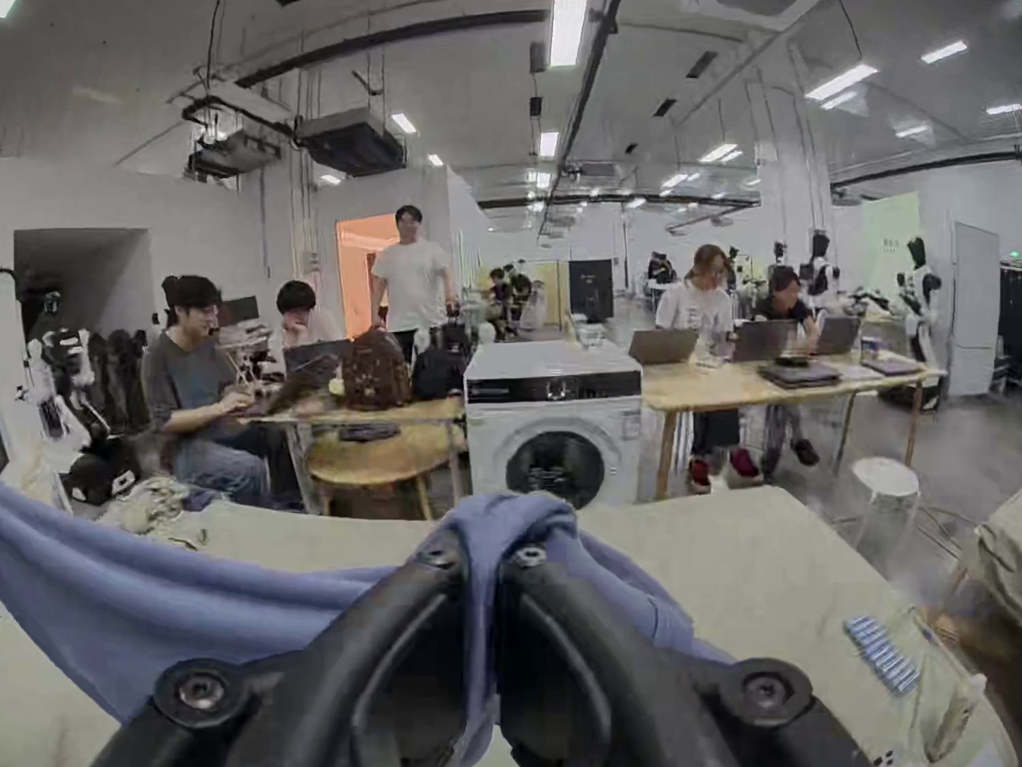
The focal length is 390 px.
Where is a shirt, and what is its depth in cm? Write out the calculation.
Location: (414, 268)
Opposite edges: (408, 244), (417, 328)
Size in pixels = √((417 − 408)² + (328 − 244)²) = 84 px
Physical size ≈ 63.6 cm
Depth = focal length × physical size ÷ size in pixels = 390 × 63.6 ÷ 84 = 295.3 cm
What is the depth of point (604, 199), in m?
7.281
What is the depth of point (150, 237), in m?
3.467
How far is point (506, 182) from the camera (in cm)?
717.8
